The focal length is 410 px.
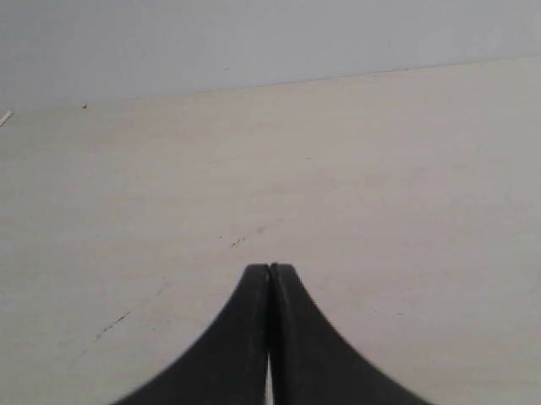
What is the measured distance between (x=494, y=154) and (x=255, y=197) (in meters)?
0.261

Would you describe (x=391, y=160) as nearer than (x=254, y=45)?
Yes

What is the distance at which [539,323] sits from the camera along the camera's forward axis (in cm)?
28.7

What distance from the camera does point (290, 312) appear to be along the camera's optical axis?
88 millimetres

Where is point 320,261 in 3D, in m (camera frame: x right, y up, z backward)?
(0.044, -0.066, -0.354)

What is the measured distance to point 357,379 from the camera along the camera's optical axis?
2.57 inches

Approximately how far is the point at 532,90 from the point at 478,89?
64 millimetres

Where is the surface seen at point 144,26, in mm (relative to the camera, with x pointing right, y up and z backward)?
(-176, 224, -597)

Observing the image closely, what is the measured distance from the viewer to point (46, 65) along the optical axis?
624mm

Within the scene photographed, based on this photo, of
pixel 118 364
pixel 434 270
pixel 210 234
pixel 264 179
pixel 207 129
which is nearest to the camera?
pixel 118 364

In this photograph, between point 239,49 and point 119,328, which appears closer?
point 119,328

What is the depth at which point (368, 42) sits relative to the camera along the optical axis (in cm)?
63.1

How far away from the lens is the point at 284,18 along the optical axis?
0.602m

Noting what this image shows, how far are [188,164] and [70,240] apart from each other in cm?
15.3

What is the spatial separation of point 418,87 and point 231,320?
1.945 feet

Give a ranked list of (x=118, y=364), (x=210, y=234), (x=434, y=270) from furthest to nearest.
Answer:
(x=210, y=234)
(x=434, y=270)
(x=118, y=364)

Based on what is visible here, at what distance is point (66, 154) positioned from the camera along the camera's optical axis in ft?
1.800

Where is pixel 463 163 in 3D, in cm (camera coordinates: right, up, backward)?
(20.7, 2.2, -44.5)

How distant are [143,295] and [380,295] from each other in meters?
0.190

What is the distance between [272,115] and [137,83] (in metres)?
0.229

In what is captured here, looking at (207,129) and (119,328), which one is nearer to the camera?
(119,328)

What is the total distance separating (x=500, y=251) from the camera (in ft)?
1.121

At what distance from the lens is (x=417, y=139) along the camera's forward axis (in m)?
0.492
